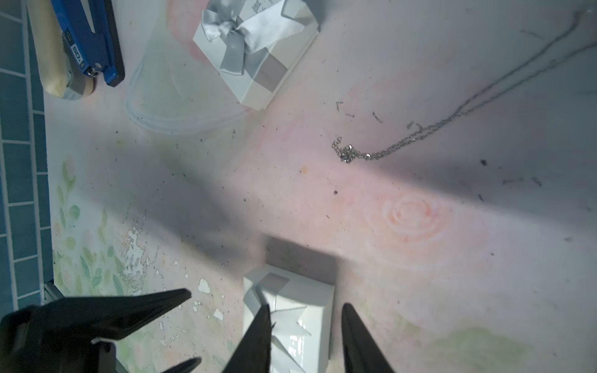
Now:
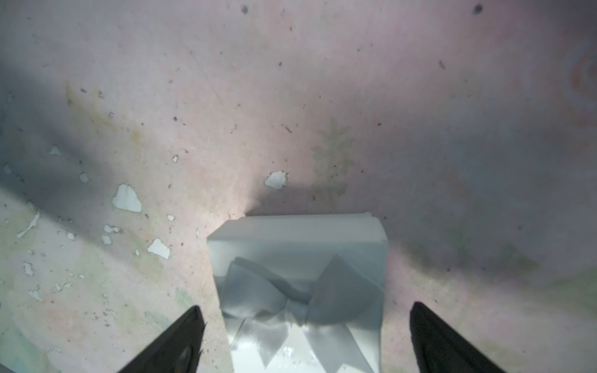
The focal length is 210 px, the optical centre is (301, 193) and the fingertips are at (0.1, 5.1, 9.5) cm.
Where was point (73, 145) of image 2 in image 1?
[183, 260]
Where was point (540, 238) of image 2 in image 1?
[414, 309]
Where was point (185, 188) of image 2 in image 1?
[228, 279]
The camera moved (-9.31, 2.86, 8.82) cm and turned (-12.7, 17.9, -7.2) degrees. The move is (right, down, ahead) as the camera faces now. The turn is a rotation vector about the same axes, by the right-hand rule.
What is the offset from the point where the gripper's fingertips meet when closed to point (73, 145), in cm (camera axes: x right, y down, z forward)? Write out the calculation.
Same point in image 1: (183, 260)
Lens distortion: small, but non-square pixels can throw off triangulation
Depth ≈ 13.1 cm
Right of the camera ≈ -14.2 cm
Down from the camera ≈ -2.8 cm
From the fingertips = (right, down, depth) − fingertips = (-14.2, -2.8, 13.1) − (0.1, 5.1, 9.5) = (-14.3, -7.9, 3.6) cm
If I closed now, would that point be between the fingertips? no
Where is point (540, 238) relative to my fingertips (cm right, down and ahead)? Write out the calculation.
Same point in image 1: (414, 309)
Lens distortion: small
Without the rotation = (414, 309) rotated by (12.7, -17.9, 7.2) degrees = (324, 253)
Parallax in x = 324 − 540 = -216 px
Pixels from centre = 324 − 301 = 23 px
Depth = (focal length × move right − pixels from centre × move ahead) / parallax = (210 × (-9.31) − 23 × 8.82) / (-216) = (-1955.1 − 202.86) / (-216) = -2157.96 / (-216) = 10.0 cm
Right of the camera ≈ 11.5 cm
Down from the camera ≈ 2.0 cm
From the fingertips = (right, down, depth) − fingertips = (11.5, 2.0, 10.0) − (0.1, 5.1, 9.5) = (11.4, -3.1, 0.5) cm
If I closed now, would that point be between the fingertips? no
